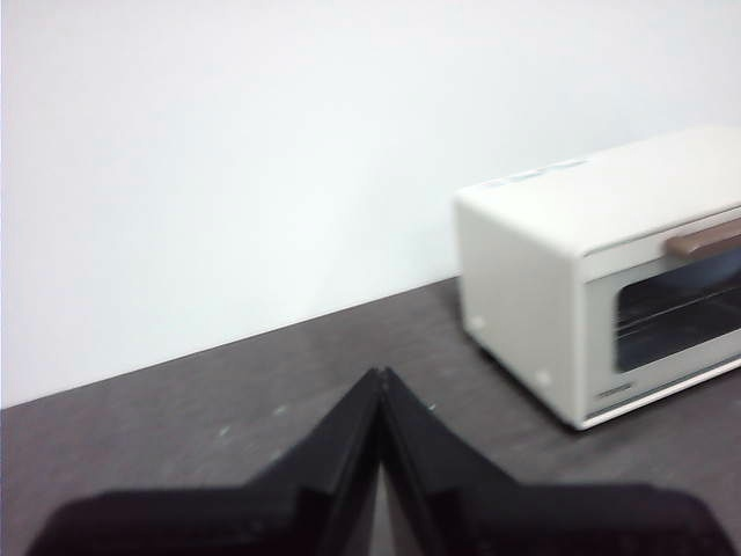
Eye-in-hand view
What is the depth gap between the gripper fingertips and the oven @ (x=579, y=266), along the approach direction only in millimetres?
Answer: 278
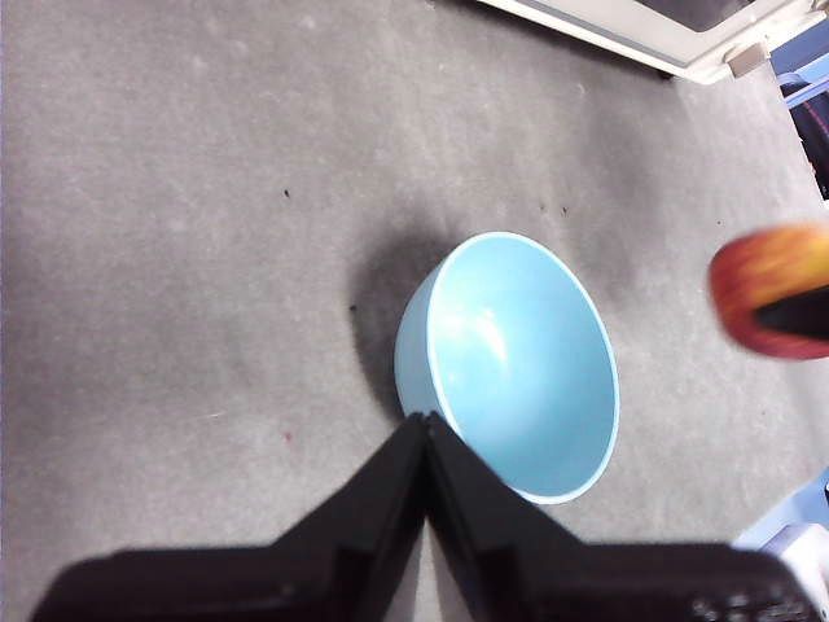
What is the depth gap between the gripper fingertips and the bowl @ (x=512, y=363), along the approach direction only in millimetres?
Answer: 186
